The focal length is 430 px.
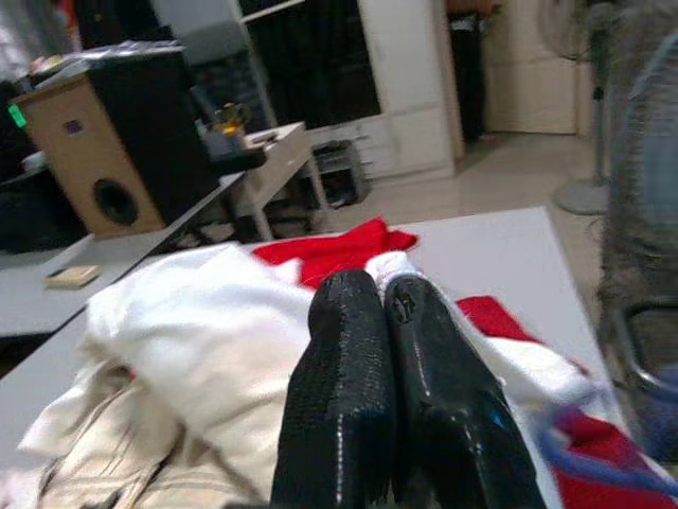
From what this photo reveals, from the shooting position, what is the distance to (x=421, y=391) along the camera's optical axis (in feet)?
0.197

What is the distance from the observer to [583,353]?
0.361 m

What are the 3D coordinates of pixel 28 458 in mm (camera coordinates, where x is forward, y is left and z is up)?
(259, 189, -119)

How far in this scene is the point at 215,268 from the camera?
0.786ft

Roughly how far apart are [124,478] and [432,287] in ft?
0.721

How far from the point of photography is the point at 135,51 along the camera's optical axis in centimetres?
89.9

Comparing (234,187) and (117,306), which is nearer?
(117,306)

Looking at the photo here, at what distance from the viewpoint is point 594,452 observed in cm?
23.2

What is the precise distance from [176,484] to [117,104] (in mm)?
855

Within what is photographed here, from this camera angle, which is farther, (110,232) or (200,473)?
(110,232)

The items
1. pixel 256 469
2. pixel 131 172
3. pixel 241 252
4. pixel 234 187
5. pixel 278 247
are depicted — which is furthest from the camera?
pixel 234 187

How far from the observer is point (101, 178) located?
2.999 ft

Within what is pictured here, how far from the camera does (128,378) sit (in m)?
0.306

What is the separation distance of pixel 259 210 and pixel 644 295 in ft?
3.163

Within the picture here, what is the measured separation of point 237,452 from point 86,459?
0.356 feet

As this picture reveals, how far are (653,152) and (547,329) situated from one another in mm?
360

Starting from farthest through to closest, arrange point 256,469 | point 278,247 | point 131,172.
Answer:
1. point 131,172
2. point 278,247
3. point 256,469

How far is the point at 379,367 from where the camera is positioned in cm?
6.3

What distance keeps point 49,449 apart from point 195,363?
13.7 cm

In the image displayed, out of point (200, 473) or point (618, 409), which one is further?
point (618, 409)

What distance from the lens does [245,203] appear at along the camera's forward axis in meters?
1.248

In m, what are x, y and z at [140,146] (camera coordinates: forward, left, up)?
(0.895, 0.423, 0.238)

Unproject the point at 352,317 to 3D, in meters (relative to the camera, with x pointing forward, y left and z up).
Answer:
(0.073, -0.002, -0.010)
